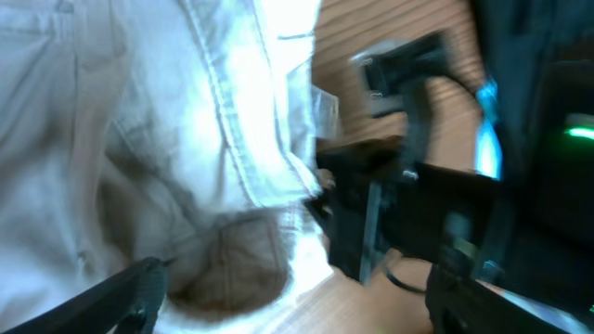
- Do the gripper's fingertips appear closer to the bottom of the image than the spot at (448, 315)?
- No.
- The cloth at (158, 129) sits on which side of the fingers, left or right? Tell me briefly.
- Left, I think.
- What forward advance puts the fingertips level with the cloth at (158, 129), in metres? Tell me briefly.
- Around 0.090 meters to go.
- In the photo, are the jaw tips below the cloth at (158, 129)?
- Yes.
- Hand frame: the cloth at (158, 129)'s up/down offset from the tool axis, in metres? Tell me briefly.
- Nudge it 0.018 meters up.
